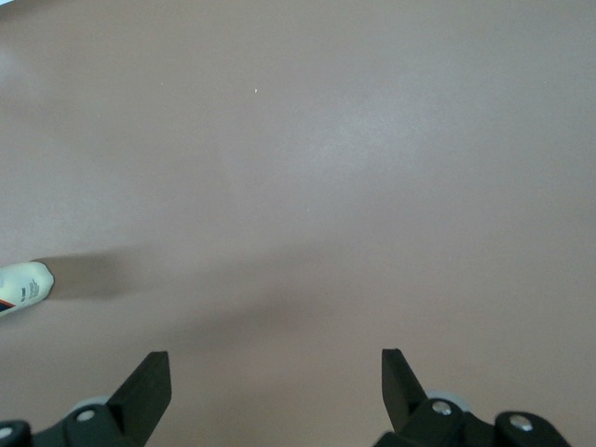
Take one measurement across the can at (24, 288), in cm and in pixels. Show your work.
True size: about 6.9 cm
Edge pixels: (18, 264), (29, 305)
Size in the image = sqrt((29 - 18)^2 + (305 - 264)^2) = 42 px
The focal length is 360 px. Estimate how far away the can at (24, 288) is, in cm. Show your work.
Depth = focal length * true size / size in the image = 360 * 6.9 / 42 = 59.1 cm
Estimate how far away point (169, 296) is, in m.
0.613
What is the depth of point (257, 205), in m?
0.593
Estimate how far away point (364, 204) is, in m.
0.587
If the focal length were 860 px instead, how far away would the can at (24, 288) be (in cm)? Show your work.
Depth = focal length * true size / size in the image = 860 * 6.9 / 42 = 141.3 cm
